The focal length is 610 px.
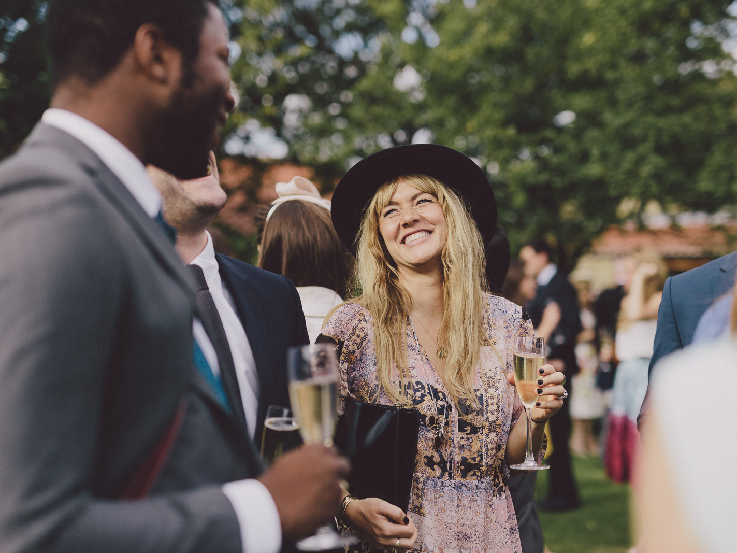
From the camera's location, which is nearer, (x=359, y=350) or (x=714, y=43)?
(x=359, y=350)

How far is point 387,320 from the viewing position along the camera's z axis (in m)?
2.74

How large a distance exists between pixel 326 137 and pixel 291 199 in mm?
14417

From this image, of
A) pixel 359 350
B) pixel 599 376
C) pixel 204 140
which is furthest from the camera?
pixel 599 376

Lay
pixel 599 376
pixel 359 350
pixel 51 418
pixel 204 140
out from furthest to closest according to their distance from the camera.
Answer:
pixel 599 376
pixel 359 350
pixel 204 140
pixel 51 418

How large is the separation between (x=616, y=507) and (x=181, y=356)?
22.7 ft

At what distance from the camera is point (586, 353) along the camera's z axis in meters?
11.2

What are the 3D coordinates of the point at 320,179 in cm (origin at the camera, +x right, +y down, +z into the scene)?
(-137, -278, 1738)

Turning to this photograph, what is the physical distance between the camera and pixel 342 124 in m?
17.9

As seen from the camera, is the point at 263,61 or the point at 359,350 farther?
the point at 263,61

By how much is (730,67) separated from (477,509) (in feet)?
46.1

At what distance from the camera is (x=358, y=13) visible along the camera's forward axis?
20.3 metres

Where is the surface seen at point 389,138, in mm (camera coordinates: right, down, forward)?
(586, -3897, 17116)

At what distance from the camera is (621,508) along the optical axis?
6.73m

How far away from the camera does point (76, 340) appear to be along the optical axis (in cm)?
93

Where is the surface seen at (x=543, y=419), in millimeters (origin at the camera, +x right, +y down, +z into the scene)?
(734, 599, 2531)

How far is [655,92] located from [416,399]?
1372 centimetres

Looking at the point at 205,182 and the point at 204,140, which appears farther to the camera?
the point at 205,182

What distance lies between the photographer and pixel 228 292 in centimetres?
217

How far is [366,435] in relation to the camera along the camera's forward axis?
230 centimetres

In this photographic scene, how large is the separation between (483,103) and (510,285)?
1046cm

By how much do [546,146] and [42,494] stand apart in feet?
53.7

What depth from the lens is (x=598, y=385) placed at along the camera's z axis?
9.42 metres
